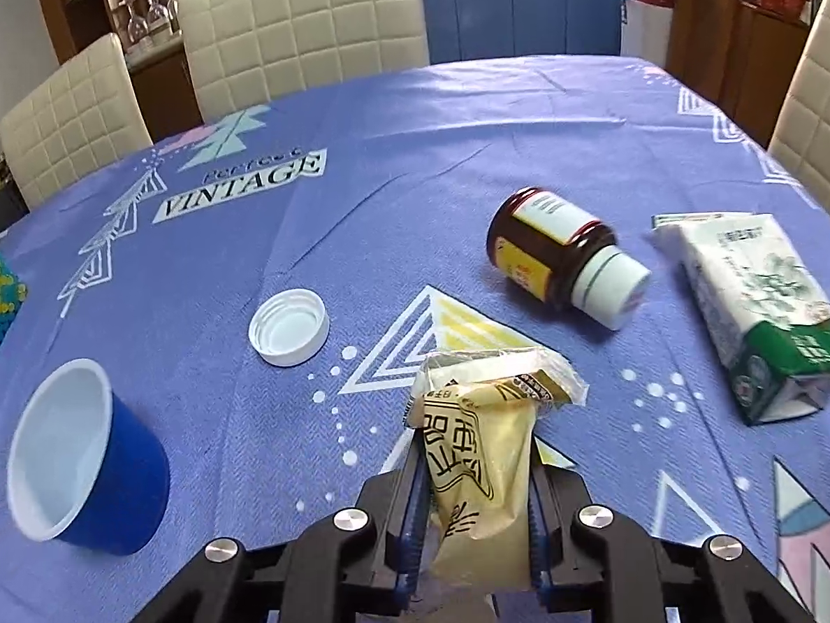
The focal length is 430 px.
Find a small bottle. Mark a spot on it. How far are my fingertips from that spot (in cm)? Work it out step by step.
Where the fingertips would meet: at (471, 441), depth ≈ 13.1 cm
Small bottle: at (551, 246), depth ≈ 17.0 cm
Ahead = object depth − fingertip depth = 17.0 − 13.1 = 3.9 cm
Right of the fingertips ≈ 3.2 cm
Down from the fingertips ≈ -6.8 cm
Distance = √(ahead² + right² + down²) = √(3.9² + 3.2² + (-6.8)²) = 8.5 cm
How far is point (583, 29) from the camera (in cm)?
240.7
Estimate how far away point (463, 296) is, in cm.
20.8
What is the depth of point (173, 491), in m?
0.15
